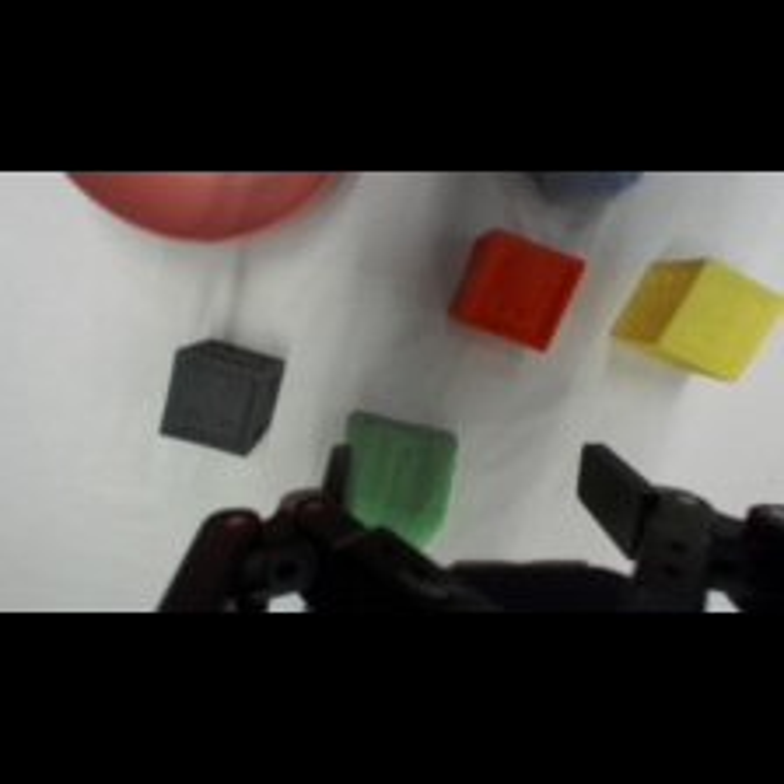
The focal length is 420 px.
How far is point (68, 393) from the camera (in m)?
0.303
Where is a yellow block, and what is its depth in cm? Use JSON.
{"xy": [698, 316], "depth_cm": 24.7}
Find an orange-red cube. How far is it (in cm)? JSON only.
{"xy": [519, 288], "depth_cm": 24.4}
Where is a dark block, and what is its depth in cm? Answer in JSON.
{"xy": [222, 397], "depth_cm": 25.7}
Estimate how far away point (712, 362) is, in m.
0.253
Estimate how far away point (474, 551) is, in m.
0.339
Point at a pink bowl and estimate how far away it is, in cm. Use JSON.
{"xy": [176, 204], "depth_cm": 25.9}
